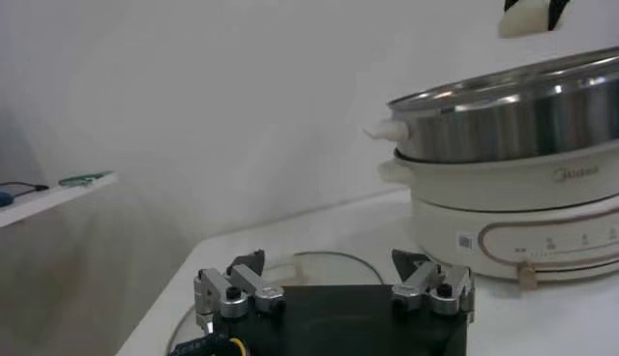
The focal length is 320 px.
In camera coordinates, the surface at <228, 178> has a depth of 74.7 cm.
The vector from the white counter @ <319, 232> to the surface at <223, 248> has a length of 21.2 cm.
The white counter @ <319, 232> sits 63.6 cm from the camera.
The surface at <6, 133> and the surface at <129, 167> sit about 27.7 cm from each other.
